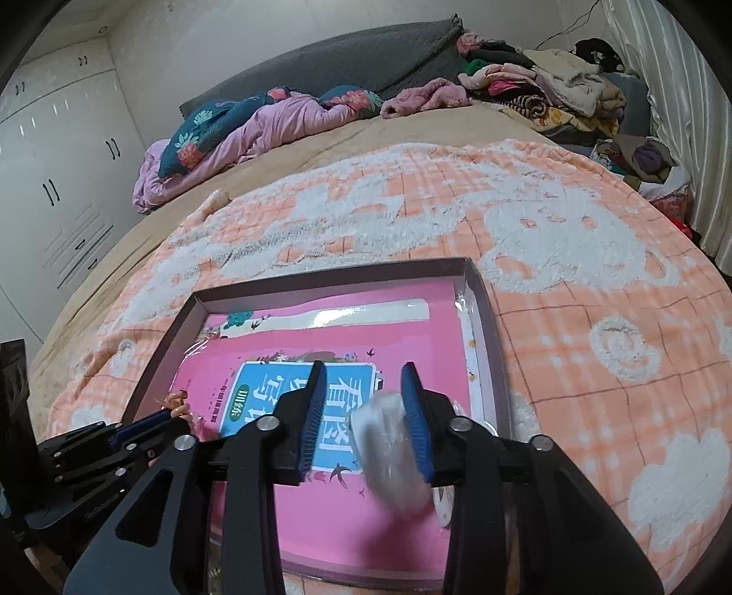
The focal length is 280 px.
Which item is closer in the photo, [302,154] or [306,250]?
[306,250]

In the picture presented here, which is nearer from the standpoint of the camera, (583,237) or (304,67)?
(583,237)

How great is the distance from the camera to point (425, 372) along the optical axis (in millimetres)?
196

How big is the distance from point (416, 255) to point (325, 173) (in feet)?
1.316

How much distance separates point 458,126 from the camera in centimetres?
73.0

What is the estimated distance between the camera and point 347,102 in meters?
1.131

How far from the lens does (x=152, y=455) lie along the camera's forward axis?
0.376 ft

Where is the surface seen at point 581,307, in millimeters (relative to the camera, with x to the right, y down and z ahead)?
(187, 6, 188)

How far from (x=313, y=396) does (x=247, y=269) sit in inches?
12.40

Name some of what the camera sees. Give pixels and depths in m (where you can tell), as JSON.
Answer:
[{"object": "pink book", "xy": [321, 512], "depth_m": 0.136}, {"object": "blurred clear bag", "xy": [392, 454]}]

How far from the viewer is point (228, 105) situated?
3.775ft

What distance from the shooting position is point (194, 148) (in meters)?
1.071

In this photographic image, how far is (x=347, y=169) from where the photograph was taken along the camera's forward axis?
1.878ft

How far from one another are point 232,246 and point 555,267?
0.461 m

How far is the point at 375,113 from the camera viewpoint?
1.169 metres

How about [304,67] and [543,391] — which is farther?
[304,67]

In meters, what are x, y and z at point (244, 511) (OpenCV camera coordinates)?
(-0.025, 0.044, 0.042)

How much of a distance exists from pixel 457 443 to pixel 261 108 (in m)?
1.561
